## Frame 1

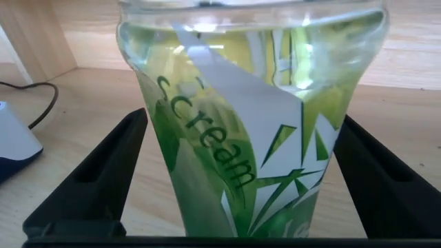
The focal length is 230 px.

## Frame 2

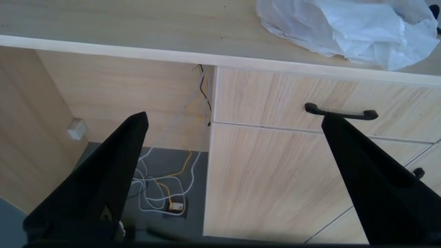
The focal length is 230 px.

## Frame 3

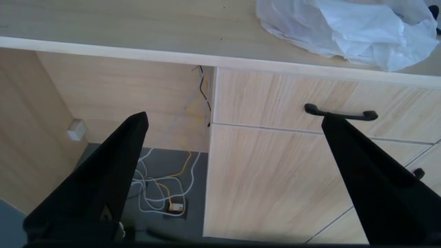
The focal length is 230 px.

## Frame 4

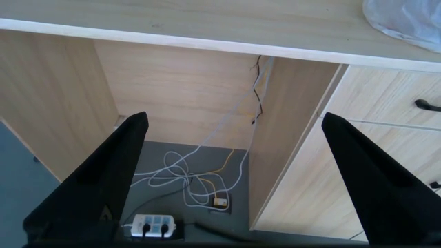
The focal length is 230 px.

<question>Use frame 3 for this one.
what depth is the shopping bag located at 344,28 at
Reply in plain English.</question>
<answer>29 cm or so.</answer>
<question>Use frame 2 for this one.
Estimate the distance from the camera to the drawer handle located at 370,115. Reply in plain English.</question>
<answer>Approximately 41 cm.</answer>
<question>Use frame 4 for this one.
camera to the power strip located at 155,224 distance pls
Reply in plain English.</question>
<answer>The depth is 101 cm.</answer>
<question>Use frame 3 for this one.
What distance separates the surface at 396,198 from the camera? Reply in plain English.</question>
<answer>About 8 cm.</answer>
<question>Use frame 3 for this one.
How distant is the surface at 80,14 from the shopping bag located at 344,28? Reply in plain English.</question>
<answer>~42 cm</answer>
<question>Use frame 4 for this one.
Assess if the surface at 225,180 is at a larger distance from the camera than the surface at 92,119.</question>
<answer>yes</answer>
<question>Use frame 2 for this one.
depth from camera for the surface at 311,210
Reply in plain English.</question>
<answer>Roughly 75 cm.</answer>
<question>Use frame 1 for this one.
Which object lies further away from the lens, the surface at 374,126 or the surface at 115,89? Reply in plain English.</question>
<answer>The surface at 115,89 is the farther one.</answer>
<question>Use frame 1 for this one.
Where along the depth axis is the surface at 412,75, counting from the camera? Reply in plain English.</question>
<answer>32 cm.</answer>
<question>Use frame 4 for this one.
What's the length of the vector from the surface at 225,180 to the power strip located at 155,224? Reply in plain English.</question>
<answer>My estimate is 40 cm.</answer>
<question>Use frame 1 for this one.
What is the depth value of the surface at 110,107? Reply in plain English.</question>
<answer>The surface at 110,107 sits about 35 cm away.</answer>
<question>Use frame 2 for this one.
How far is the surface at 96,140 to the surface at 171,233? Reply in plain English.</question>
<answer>Just about 67 cm.</answer>
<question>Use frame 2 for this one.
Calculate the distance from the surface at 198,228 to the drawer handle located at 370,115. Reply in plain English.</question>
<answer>91 cm or so.</answer>
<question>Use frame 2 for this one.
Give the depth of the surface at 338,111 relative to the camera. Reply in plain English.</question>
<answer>Its depth is about 41 cm.</answer>
